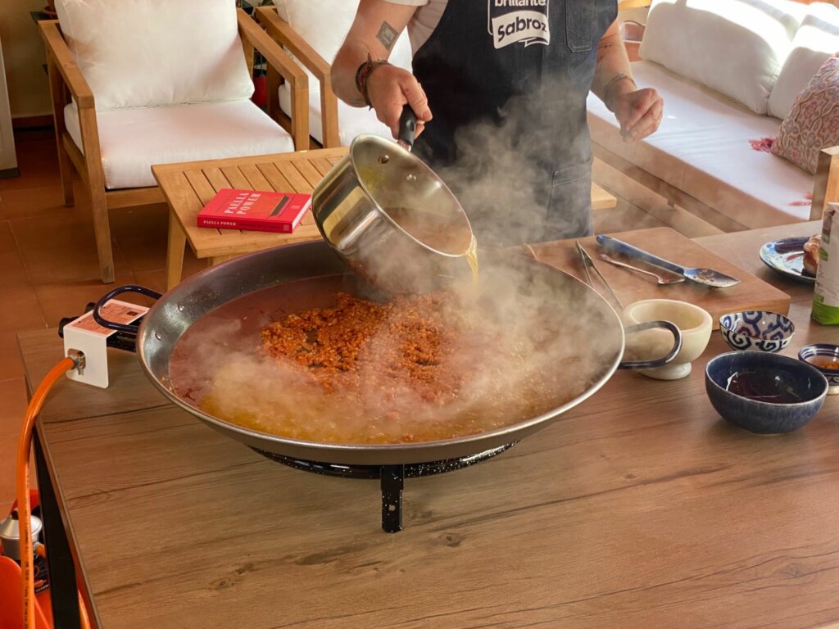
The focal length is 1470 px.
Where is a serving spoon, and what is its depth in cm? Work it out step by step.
Location: (669, 266)
Edge pixels: (597, 241), (738, 282)
Size in the image = sqrt((738 - 597)**2 + (282 - 241)**2) = 147 px
Real size ~ 21.8 cm
Depth = focal length * real size / size in the image = 1470 * 21.8 / 147 = 218.0 cm
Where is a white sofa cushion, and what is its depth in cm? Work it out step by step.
Location: (177, 137)
Edge pixels: (78, 145), (284, 130)
Size in the image = sqrt((284 - 78)**2 + (145 - 130)**2) = 207 px
Real size ~ 55.9 cm
Depth = focal length * real size / size in the image = 1470 * 55.9 / 207 = 397.0 cm
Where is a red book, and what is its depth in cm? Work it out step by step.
Location: (255, 210)
Edge pixels: (198, 212), (309, 207)
Size in the image = sqrt((309 - 198)**2 + (212 - 207)**2) = 111 px
Real size ~ 24.0 cm
Depth = focal length * real size / size in the image = 1470 * 24.0 / 111 = 317.8 cm
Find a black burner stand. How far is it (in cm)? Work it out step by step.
Location: (387, 477)
Edge pixels: (253, 449), (515, 444)
Size in the image = sqrt((515 - 253)**2 + (449 - 444)**2) = 262 px
Real size ~ 30.8 cm
Depth = focal length * real size / size in the image = 1470 * 30.8 / 262 = 172.8 cm
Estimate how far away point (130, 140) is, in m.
3.878
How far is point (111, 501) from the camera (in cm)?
173.1
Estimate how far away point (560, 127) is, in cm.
257.9
